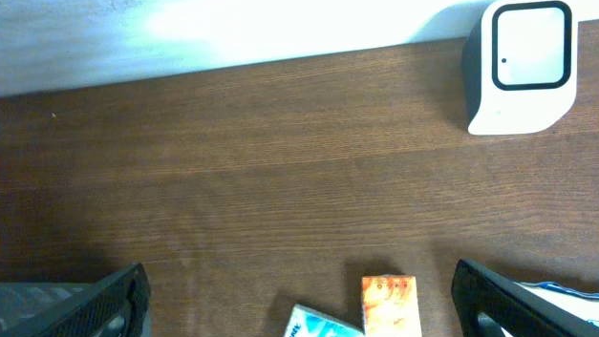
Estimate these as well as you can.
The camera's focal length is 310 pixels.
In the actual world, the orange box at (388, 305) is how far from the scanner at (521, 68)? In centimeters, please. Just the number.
27.3
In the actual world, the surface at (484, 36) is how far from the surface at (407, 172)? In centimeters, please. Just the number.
16.1
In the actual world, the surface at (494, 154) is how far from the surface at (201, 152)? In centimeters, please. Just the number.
35.9
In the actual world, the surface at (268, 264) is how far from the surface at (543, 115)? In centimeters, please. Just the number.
33.7
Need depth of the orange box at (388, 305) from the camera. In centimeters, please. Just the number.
30.1
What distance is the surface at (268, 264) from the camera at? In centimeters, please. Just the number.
35.5
